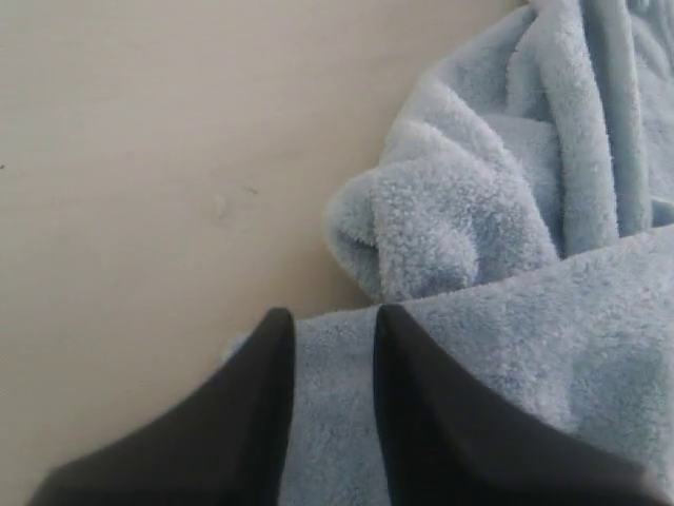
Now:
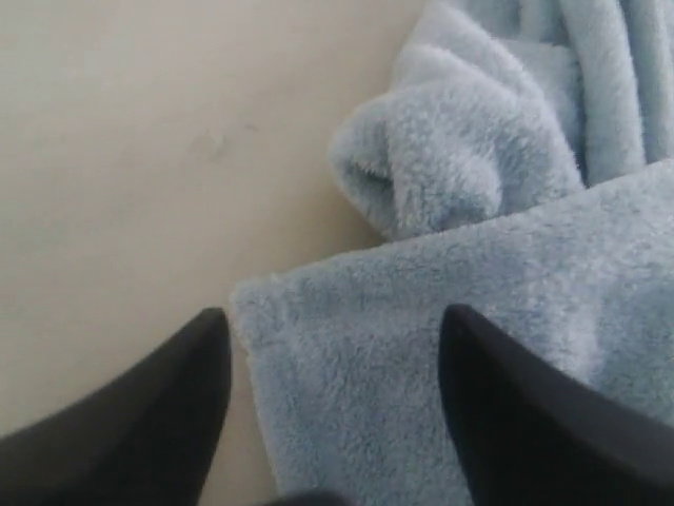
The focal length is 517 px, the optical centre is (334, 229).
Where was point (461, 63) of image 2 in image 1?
[445, 143]
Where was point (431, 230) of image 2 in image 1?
[412, 297]
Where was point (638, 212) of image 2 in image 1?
[608, 284]
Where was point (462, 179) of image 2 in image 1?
[441, 251]
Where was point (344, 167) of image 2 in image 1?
[336, 234]
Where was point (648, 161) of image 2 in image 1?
[621, 235]
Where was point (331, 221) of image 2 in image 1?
[324, 280]
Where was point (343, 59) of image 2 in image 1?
[342, 129]
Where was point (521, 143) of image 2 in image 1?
[497, 219]
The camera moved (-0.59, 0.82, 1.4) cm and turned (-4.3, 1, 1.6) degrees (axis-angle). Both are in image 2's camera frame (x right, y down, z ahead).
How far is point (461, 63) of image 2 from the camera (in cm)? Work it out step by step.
Match in image 1: (445, 143)
Lens distortion: small
Corrected for the turn = (445, 143) rotated by (4.3, -1, -1.6) degrees = (434, 100)
Disparity in y = 100 - 63 = 37 px
Pixels from centre = 100 - 229 = -129 px
Depth = (focal length * move down - pixels from centre * move ahead) / disparity = (517 * 0.82 - (-129) * 1.4) / 37 = (423.94 - (-180.6)) / 37 = 604.54 / 37 = 16.3 cm
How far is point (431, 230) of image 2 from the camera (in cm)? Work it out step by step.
Match in image 1: (412, 297)
Lens distortion: small
Corrected for the turn = (412, 297) rotated by (4.3, -1, -1.6) degrees = (404, 256)
Disparity in x = 404 - 431 = -27 px
Pixels from centre = 404 - 334 = 70 px
Depth = (focal length * move right - pixels from centre * move ahead) / disparity = (517 * (-0.59) - 70 * 1.4) / (-27) = (-305.03 - 98) / (-27) = -403.03 / (-27) = 14.9 cm
